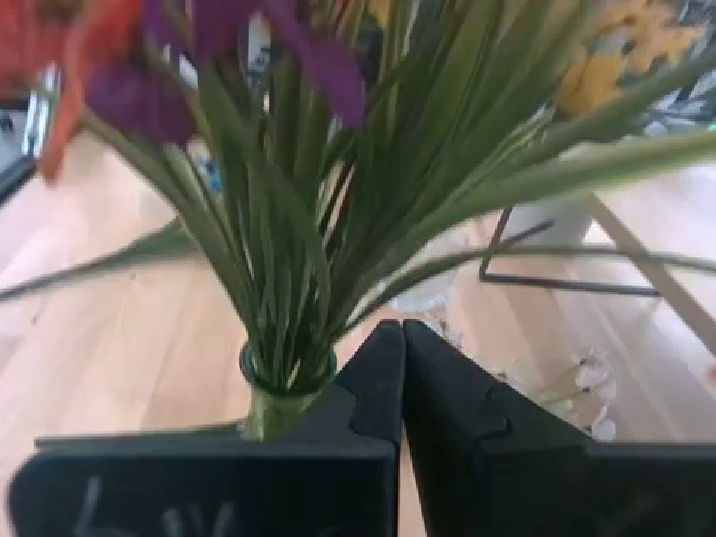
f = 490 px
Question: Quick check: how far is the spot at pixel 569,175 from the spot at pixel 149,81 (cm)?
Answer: 7.4 cm

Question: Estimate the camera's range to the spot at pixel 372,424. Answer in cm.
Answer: 6.2 cm

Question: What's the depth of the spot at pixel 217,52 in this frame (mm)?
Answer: 80 mm

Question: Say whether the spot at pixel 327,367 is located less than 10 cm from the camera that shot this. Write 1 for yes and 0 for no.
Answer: 0

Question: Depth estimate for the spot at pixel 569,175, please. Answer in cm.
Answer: 8.2 cm

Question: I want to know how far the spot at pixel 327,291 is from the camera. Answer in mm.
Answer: 134 mm

